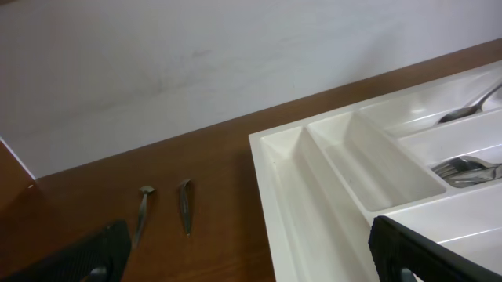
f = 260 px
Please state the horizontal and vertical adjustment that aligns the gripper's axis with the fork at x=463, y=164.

Right by 25.1 cm and down by 8.3 cm

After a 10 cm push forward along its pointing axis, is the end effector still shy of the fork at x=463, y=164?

Yes

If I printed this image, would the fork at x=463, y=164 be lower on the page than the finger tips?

No

